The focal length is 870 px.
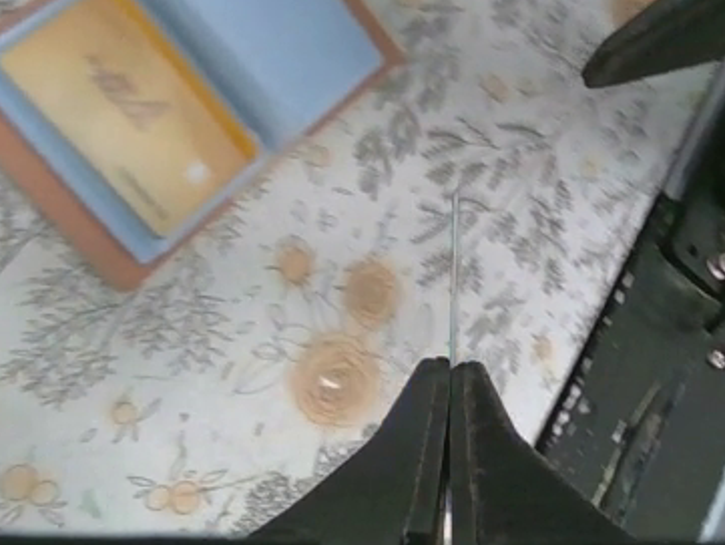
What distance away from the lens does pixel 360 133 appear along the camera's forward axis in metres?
0.389

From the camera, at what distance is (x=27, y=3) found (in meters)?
0.334

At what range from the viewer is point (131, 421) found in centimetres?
34.7

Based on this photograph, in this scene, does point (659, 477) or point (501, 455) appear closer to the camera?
point (501, 455)

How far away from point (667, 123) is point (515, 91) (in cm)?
10.3

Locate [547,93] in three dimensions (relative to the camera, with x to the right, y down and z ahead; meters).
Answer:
(0.095, -0.091, 0.431)

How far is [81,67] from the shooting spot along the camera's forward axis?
1.085 ft

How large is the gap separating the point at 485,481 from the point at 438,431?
17mm

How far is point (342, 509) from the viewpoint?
0.270 feet

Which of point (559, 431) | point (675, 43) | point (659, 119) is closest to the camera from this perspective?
point (675, 43)

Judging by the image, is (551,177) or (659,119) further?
(659,119)

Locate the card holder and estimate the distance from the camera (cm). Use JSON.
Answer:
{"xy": [159, 71], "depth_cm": 34.1}

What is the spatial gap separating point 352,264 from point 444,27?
0.404 ft

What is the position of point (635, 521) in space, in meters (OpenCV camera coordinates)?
(0.144, 0.131, 0.442)

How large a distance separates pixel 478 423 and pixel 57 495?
0.885 feet

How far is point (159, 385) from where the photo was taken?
351 mm

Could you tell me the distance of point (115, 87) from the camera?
0.335 meters

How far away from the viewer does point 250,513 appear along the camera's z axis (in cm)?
36.5
